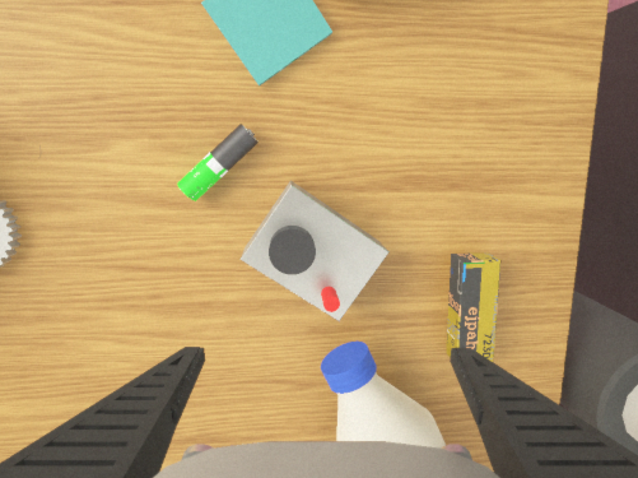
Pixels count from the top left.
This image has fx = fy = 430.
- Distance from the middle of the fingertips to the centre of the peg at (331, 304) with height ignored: 3 centimetres
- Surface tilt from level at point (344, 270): 0°
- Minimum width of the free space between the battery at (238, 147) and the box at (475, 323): 14 centimetres
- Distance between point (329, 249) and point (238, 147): 8 centimetres
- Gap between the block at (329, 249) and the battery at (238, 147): 3 centimetres
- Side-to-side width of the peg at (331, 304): 1 centimetre
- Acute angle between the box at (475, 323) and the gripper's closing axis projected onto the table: 89°
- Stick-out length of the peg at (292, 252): 1 centimetre
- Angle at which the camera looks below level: 77°
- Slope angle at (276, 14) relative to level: 0°
